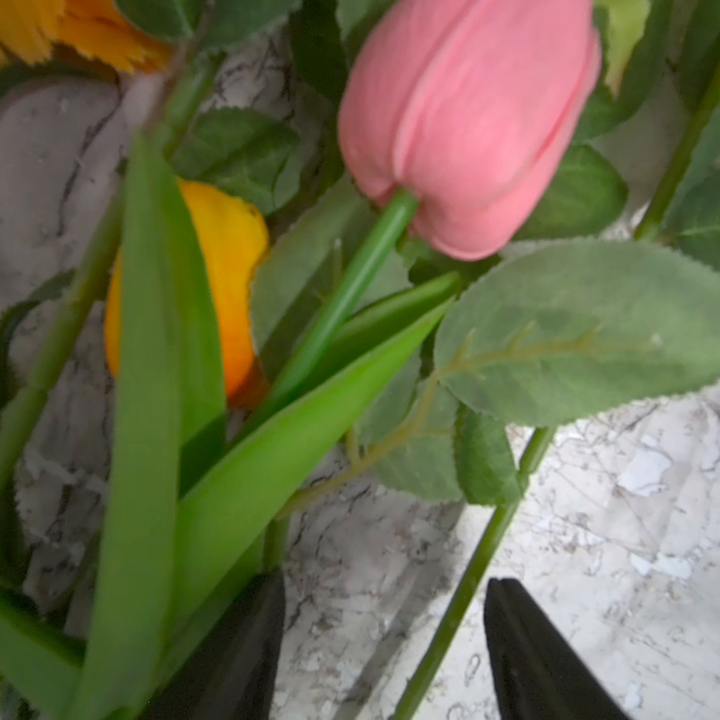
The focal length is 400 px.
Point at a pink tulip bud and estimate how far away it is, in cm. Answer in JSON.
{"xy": [468, 125], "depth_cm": 5.9}
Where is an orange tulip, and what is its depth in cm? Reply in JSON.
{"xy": [231, 274], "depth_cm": 7.8}
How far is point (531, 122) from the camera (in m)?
0.06
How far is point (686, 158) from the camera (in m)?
0.10
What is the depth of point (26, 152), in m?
0.10
